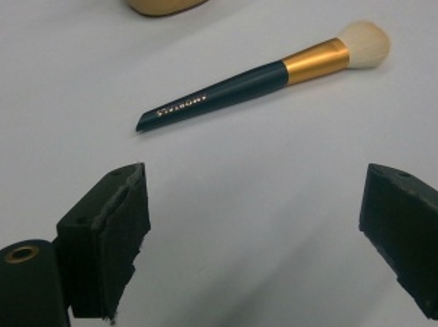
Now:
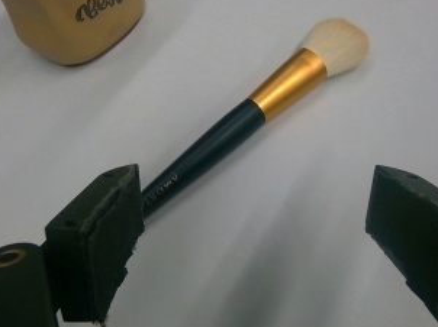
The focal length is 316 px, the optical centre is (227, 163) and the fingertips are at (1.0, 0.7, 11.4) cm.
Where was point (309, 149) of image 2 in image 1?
[319, 115]
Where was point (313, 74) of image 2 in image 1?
[338, 58]
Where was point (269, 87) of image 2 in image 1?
[299, 56]
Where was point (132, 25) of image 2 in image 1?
[204, 0]
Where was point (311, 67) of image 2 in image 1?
[337, 52]
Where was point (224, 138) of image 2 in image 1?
[252, 81]
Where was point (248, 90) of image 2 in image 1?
[282, 56]
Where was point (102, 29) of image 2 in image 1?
out of view
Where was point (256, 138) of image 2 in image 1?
[278, 97]
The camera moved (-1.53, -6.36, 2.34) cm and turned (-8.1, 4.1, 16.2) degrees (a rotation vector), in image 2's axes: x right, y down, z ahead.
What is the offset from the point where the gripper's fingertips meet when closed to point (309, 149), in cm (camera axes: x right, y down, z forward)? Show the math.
Match in image 1: (319, 115)
Lens distortion: small
Corrected for the turn = (319, 115) rotated by (8.1, -4.1, -16.2) degrees = (275, 48)
Disparity in y = 48 - 149 = -101 px
Pixels from centre = 48 - 163 = -115 px
Depth = (focal length * move down - pixels from centre * move ahead) / disparity = (316 * (-6.36) - (-115) * 2.34) / (-101) = (-2009.76 - (-269.1)) / (-101) = -1740.66 / (-101) = 17.2 cm
Right of the camera = (x - centre x) * depth / focal length = (309 - 227) * 17.2 / 316 = 4.5 cm
Down from the camera = (y - centre y) * depth / focal length = (149 - 163) * 17.2 / 316 = -0.8 cm
Offset = (right, down, depth) - fingertips = (4.5, -0.8, 17.2) - (1.0, 0.7, 11.4) = (3.5, -1.5, 5.8) cm
If I closed now, would that point be between the fingertips? no
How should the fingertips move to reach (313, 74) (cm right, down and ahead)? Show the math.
Match in image 1: (338, 58)
Lens distortion: small
Corrected for the turn = (338, 58) rotated by (8.1, -4.1, -16.2) degrees = (278, -17)
Disparity in y = -17 - 74 = -91 px
Pixels from centre = -17 - 163 = -180 px
Depth = (focal length * move down - pixels from centre * move ahead) / disparity = (316 * (-6.36) - (-180) * 2.34) / (-91) = (-2009.76 - (-421.2)) / (-91) = -1588.56 / (-91) = 17.5 cm
Right of the camera = (x - centre x) * depth / focal length = (313 - 227) * 17.5 / 316 = 4.8 cm
Down from the camera = (y - centre y) * depth / focal length = (74 - 163) * 17.5 / 316 = -4.9 cm
Offset = (right, down, depth) - fingertips = (4.8, -4.9, 17.5) - (1.0, 0.7, 11.4) = (3.8, -5.6, 6.1) cm
If I closed now, would that point be between the fingertips? no
